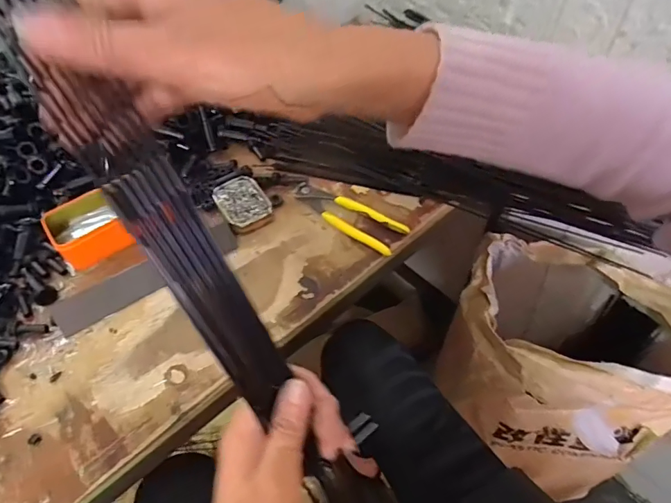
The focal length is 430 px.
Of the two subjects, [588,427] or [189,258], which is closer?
[189,258]

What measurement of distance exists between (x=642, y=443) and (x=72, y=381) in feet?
2.609

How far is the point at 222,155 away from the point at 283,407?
0.482 metres

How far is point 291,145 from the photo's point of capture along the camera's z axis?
64.0 centimetres

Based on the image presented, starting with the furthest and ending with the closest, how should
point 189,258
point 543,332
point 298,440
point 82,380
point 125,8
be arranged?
point 543,332, point 82,380, point 298,440, point 189,258, point 125,8

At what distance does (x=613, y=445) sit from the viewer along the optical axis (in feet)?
2.212

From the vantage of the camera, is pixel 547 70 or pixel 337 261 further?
pixel 337 261

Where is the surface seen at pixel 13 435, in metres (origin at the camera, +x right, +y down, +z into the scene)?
(-0.315, 0.180, 0.420)

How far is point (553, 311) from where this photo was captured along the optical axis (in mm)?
842

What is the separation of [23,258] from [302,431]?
47.0 cm

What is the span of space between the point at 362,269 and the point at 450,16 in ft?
1.433

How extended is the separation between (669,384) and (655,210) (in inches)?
15.43

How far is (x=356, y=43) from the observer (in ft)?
0.609

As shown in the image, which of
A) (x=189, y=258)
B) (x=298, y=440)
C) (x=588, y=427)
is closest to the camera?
(x=189, y=258)

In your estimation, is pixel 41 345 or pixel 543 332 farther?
pixel 543 332

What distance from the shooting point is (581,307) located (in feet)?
2.597

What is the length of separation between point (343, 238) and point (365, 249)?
3.4 centimetres

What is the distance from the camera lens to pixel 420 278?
3.701 ft

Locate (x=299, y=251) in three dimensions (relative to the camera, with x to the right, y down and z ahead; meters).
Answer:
(-0.046, 0.000, 0.547)

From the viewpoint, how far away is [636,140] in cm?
21.8

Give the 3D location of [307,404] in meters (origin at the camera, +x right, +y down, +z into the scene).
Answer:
(-0.018, 0.097, 0.274)

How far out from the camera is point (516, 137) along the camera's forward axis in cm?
21.9

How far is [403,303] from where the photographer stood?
1240mm
